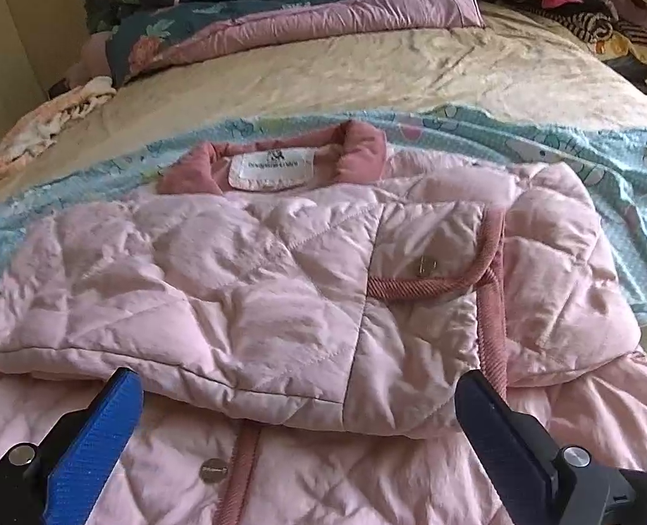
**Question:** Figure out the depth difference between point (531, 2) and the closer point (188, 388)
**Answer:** 0.935m

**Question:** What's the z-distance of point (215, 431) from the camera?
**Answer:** 0.193m

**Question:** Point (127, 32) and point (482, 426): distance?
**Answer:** 1.471m

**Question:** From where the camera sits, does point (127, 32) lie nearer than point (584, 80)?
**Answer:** no

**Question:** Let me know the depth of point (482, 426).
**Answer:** 0.092m

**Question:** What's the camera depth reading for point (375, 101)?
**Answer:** 0.562m

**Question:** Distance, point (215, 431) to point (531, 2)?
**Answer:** 1.714m

